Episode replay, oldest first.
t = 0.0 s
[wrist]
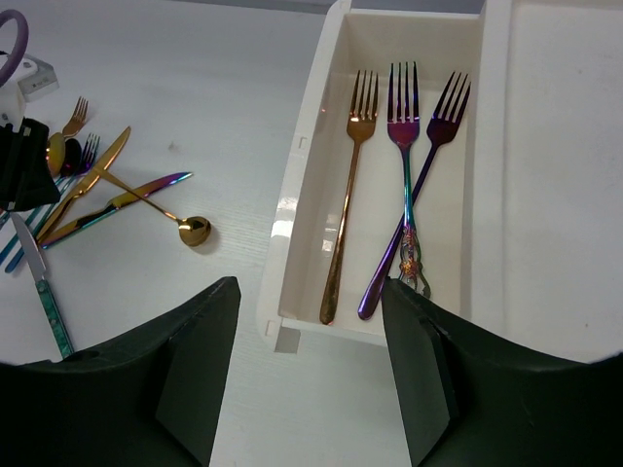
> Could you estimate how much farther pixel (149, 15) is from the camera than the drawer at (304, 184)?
Approx. 35.6 centimeters.
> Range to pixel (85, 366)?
Approx. 6.3 centimeters.
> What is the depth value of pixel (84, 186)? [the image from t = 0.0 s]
Approx. 51.8 centimeters.
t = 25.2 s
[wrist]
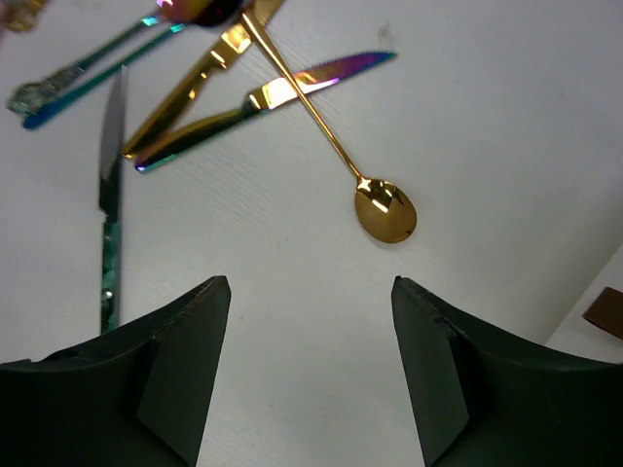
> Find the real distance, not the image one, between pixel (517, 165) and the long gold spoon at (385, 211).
Approx. 11.2 centimeters.
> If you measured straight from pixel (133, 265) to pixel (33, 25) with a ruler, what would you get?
Approx. 19.9 centimeters.
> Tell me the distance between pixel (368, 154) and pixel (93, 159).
Approx. 21.5 centimeters.
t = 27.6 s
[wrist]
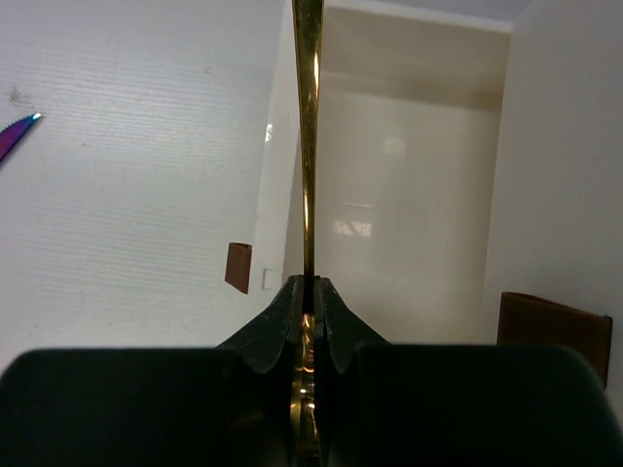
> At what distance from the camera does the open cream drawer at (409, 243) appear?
Approx. 22.9 centimeters.
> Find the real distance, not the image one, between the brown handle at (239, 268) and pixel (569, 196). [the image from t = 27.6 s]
Approx. 13.4 centimeters.
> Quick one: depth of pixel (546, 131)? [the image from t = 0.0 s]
Approx. 22.4 centimeters.
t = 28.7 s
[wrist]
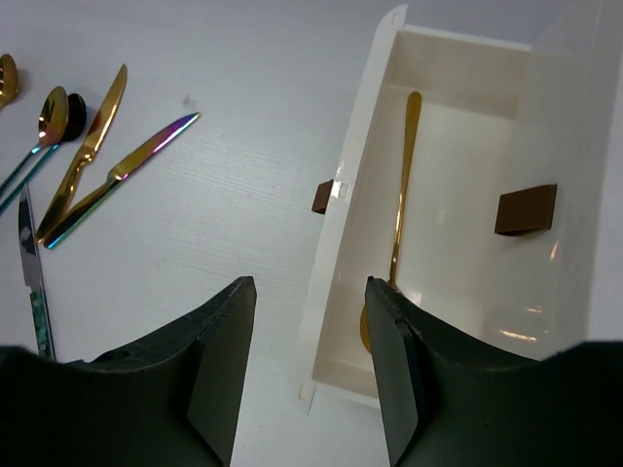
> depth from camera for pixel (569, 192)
Approx. 15.3 centimeters.
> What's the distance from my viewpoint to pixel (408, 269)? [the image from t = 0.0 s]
Approx. 28.2 centimeters.
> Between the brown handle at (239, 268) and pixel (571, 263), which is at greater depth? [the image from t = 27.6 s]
The brown handle at (239, 268).
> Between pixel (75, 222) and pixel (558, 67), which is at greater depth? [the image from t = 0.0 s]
Pixel (75, 222).
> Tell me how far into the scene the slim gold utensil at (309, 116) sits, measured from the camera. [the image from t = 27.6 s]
Approx. 13.1 centimeters.
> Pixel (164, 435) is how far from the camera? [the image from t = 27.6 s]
Approx. 3.3 centimeters.
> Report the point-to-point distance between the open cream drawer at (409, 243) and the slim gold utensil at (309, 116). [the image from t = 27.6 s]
Approx. 12.4 centimeters.
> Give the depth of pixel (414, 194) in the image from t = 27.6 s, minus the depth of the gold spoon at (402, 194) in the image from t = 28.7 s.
-8.1 centimeters.
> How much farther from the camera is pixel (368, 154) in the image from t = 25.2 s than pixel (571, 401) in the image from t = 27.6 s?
26.5 centimeters.
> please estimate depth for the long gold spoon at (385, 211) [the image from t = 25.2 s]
Approx. 27.9 centimeters.
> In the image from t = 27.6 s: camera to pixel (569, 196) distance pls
Approx. 12.8 centimeters.
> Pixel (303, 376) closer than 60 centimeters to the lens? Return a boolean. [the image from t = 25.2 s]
True
